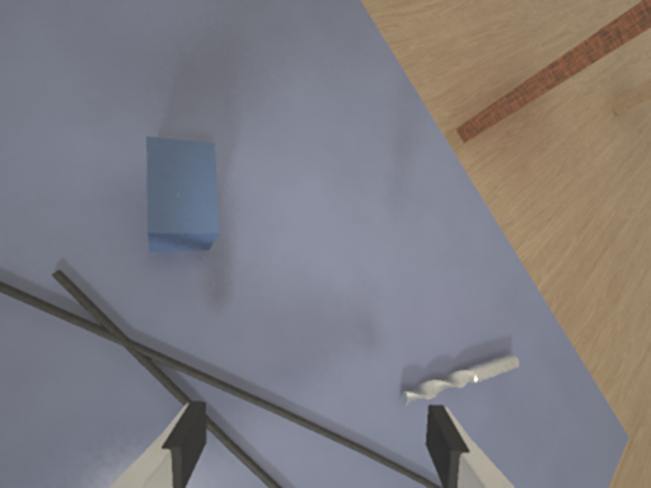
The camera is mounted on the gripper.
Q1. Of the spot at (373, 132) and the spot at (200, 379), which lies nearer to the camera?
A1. spot at (200, 379)

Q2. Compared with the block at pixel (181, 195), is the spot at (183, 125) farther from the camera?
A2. Yes

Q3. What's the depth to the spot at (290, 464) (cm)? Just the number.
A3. 20.3

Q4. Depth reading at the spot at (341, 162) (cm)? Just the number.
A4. 26.7

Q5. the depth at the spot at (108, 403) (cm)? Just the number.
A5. 17.3

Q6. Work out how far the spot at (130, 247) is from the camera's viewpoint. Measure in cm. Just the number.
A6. 19.3

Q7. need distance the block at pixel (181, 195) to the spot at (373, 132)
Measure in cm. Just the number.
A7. 17.4

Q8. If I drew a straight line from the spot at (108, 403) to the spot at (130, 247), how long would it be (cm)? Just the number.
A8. 8.0

